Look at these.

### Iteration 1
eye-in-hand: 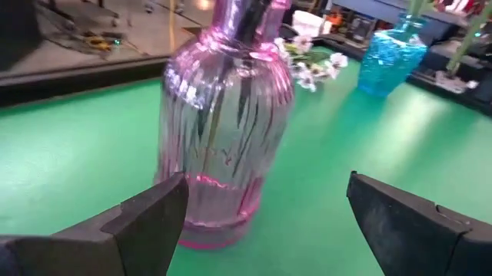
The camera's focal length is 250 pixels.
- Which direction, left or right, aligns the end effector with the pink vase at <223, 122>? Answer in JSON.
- {"value": "left"}

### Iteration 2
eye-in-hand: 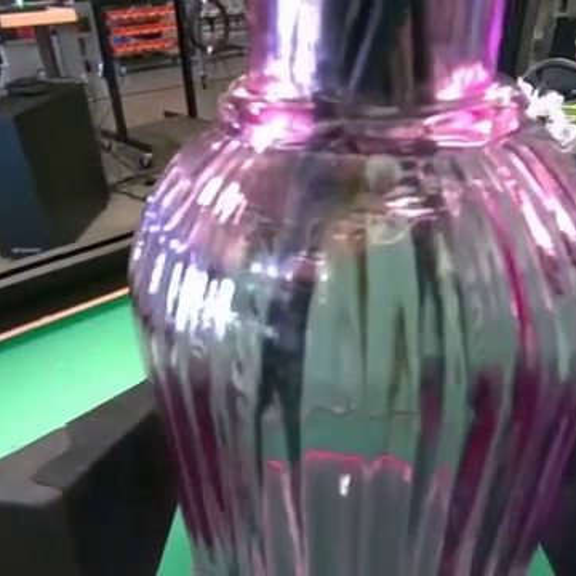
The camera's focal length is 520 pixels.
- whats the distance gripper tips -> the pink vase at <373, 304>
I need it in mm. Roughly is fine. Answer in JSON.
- {"value_mm": 58}
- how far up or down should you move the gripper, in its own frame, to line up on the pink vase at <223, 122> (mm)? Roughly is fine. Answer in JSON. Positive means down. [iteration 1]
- {"down_mm": -26}
